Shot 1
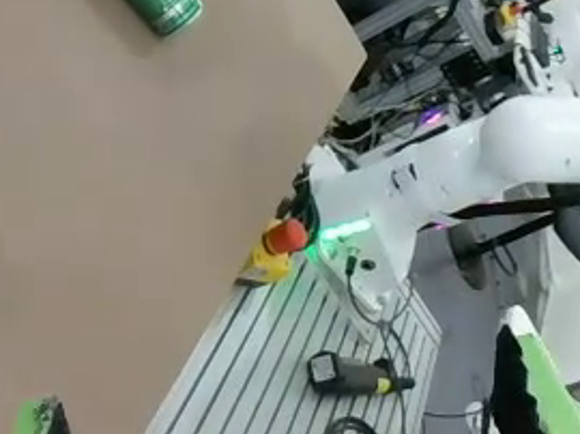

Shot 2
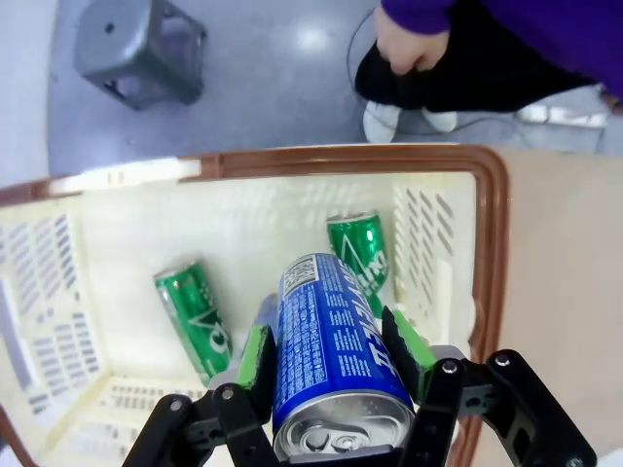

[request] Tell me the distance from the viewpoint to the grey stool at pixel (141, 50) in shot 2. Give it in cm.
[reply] About 76.2cm from the camera.
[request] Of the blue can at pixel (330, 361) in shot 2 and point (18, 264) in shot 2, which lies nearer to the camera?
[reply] Looks like the blue can at pixel (330, 361) in shot 2.
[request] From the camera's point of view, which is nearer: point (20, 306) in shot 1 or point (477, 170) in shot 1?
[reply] Point (20, 306) in shot 1, I think.
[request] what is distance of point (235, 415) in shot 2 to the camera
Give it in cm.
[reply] Close to 9.1cm.
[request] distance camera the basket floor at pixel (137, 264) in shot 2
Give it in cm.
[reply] About 36.4cm.
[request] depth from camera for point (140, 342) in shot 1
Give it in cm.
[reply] I'd say 60.2cm.
